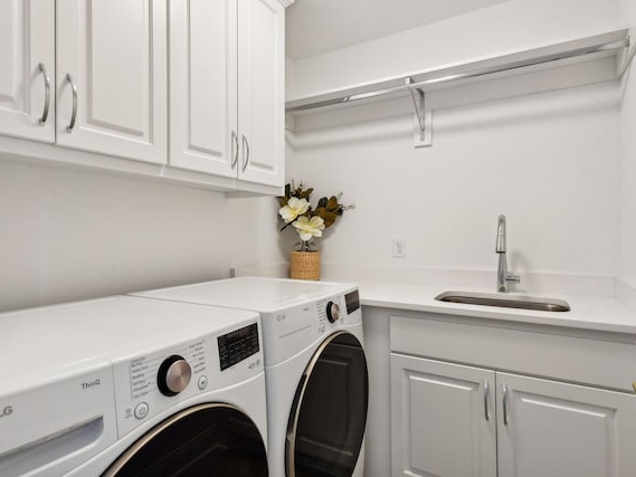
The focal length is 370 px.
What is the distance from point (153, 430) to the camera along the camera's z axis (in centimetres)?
66

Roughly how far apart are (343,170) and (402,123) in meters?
0.44

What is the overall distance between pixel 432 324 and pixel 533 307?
559mm

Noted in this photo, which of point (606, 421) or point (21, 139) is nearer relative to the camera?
point (21, 139)

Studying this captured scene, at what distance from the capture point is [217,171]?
1376 millimetres

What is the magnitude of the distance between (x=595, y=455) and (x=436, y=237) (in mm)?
1095

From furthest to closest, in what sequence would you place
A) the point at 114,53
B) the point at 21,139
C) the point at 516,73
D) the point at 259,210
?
the point at 259,210 → the point at 516,73 → the point at 114,53 → the point at 21,139

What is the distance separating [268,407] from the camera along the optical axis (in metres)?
0.97

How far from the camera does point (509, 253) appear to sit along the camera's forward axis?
1808mm

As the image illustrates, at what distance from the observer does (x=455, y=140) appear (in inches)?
76.2

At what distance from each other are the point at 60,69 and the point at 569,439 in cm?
187

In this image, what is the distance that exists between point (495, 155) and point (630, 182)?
564mm

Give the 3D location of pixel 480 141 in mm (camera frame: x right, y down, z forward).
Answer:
(827, -496, 1874)

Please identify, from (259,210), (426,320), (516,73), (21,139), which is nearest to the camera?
(21,139)

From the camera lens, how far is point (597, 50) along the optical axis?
141cm

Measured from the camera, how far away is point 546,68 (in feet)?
5.58

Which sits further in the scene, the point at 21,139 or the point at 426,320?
the point at 426,320

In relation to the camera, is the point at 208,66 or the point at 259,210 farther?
the point at 259,210

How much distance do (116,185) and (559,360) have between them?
5.51ft

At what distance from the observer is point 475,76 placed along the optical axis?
5.54 feet

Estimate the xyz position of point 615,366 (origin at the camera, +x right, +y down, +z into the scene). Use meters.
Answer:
(0.95, 0.41, 1.18)

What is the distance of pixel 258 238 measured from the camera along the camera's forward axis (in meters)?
2.09

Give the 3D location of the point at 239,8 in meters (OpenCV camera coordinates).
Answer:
(-0.32, -0.93, 1.48)
